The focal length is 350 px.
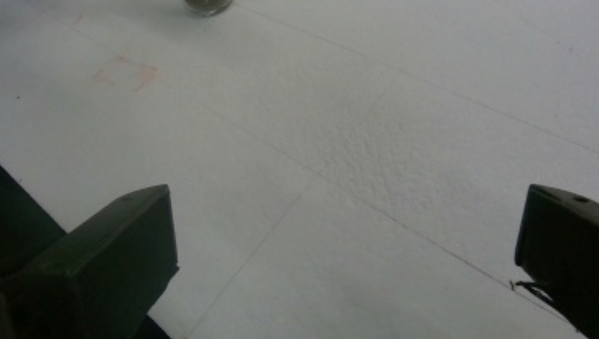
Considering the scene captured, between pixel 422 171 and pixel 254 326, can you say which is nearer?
pixel 254 326

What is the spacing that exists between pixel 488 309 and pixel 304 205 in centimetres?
10.0

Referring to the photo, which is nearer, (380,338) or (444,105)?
(380,338)

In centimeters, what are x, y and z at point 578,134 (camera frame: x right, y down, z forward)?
(15.5, -1.9, 18.8)

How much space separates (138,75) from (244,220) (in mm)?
149

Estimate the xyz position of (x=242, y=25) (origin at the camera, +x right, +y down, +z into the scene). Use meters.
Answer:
(-0.043, -0.112, 0.274)

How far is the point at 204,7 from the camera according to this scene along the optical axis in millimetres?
280

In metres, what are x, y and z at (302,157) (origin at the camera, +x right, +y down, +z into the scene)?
(0.002, -0.007, 0.206)

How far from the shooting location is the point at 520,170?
0.182m

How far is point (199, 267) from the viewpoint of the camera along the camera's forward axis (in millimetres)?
180

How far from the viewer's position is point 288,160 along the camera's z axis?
0.676 feet

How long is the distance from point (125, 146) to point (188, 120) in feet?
0.141

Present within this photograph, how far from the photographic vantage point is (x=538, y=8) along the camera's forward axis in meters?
0.241

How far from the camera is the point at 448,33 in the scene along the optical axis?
24.1 centimetres

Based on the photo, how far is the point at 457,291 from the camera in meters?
0.156

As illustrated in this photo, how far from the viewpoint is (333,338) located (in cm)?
15.4

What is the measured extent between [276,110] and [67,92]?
16.1 centimetres

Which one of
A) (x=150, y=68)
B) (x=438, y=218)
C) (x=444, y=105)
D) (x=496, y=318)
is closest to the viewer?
(x=496, y=318)

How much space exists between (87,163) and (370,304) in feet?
0.628

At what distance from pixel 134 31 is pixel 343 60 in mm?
173

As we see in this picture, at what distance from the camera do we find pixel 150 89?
252 millimetres

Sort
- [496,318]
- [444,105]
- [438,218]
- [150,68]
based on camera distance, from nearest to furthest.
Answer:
[496,318]
[438,218]
[444,105]
[150,68]
